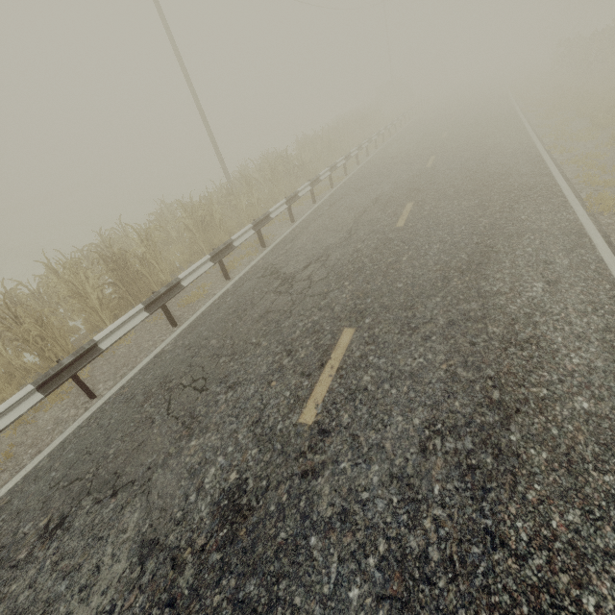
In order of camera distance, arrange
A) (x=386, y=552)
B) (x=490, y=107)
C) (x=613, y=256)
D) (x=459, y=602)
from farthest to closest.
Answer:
(x=490, y=107) → (x=613, y=256) → (x=386, y=552) → (x=459, y=602)

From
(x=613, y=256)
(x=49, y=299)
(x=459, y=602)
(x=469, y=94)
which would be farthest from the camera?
(x=469, y=94)

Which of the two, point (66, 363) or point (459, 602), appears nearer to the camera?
point (459, 602)

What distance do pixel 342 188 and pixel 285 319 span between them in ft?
29.3

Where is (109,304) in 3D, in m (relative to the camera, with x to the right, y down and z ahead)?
(-4.85, -0.08, 7.51)

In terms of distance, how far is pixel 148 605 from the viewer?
2525 millimetres

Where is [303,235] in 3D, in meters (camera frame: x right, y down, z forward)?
(-0.13, -2.11, 9.08)

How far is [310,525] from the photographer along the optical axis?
273 centimetres

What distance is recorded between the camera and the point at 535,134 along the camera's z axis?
12766mm

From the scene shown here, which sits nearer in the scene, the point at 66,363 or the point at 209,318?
the point at 66,363

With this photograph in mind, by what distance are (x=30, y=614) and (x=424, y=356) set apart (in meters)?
4.66

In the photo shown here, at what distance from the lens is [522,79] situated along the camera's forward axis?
34.6 m

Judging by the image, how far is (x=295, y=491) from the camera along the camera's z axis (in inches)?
118

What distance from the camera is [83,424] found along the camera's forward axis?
15.4 ft

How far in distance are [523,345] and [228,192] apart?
40.9ft

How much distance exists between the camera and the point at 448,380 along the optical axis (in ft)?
12.0

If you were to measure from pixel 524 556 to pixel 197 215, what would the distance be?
10267 mm

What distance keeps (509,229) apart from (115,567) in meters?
8.05

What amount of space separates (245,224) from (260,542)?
11125mm

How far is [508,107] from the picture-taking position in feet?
65.0

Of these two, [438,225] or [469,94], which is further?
[469,94]

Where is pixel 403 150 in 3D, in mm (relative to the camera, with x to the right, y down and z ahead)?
(4956, -8143, 15938)
